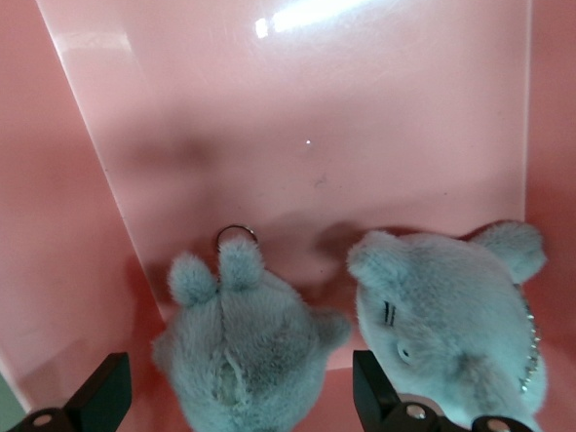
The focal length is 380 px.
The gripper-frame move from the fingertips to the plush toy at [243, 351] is 0.0cm to the right, 0.0cm up and 0.6cm forward.
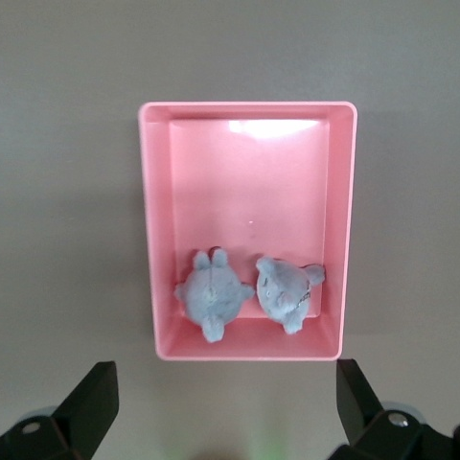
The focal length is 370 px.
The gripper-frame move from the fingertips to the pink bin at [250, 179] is 1.3cm to the right, 9.0cm up and 37.0cm forward.
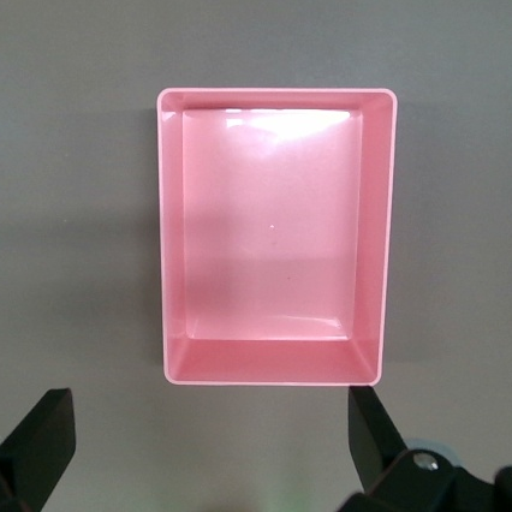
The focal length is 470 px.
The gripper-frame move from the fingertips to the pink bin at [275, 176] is 5.7cm to the right, 7.2cm up and 42.1cm forward.
